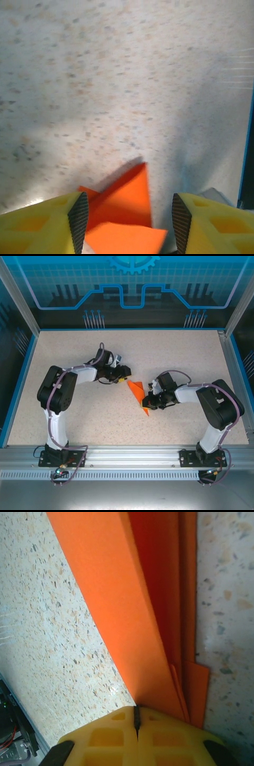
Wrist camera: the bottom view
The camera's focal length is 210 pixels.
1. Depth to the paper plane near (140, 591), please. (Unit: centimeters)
6.1 cm
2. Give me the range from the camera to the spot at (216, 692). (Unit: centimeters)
6.0 cm
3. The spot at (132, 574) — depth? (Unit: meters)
0.061 m
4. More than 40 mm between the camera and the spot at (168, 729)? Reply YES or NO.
YES
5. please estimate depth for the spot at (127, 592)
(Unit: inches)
2.6 in
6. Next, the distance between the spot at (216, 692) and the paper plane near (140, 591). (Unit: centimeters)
3.8 cm
